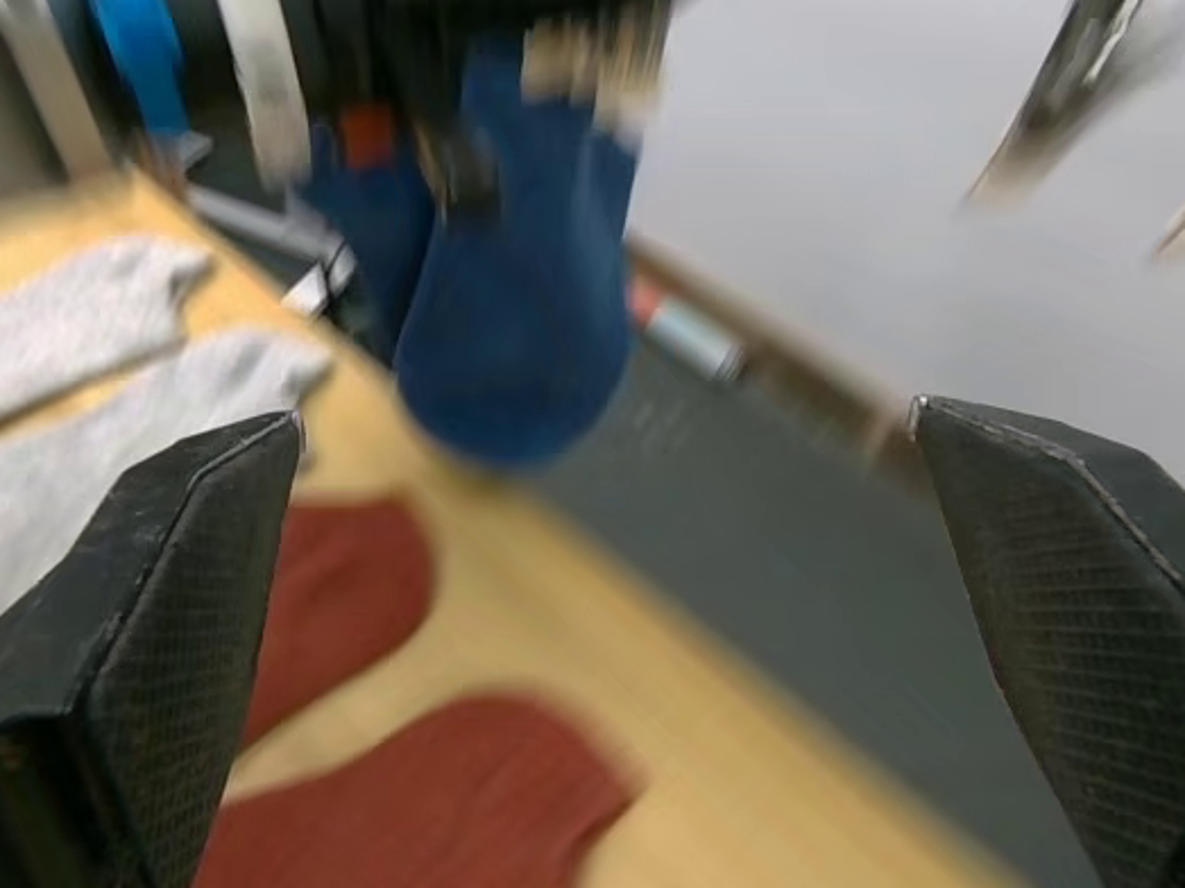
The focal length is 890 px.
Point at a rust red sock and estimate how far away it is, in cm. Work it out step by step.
Pixel: (486, 796)
Edge pixels: (270, 791), (631, 791)
Apparent span = 631 − 270 = 361 px
Actual span ≈ 11.4 cm
Depth = focal length × actual span ÷ apparent span = 890 × 11.4 ÷ 361 = 28.1 cm
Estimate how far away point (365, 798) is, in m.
0.275
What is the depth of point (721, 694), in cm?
30.3
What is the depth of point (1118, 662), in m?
0.069
